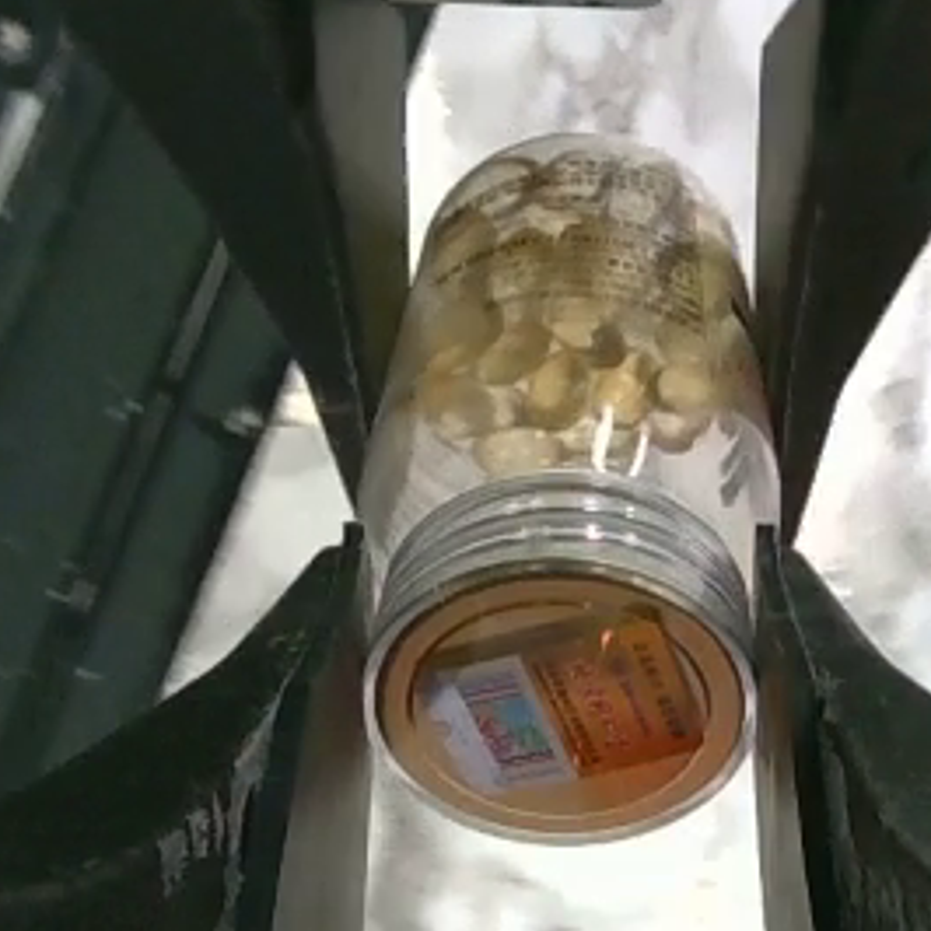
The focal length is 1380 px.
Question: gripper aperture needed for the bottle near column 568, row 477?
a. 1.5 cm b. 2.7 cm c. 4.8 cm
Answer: c. 4.8 cm

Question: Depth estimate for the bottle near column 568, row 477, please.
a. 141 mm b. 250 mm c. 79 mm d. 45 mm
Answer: a. 141 mm

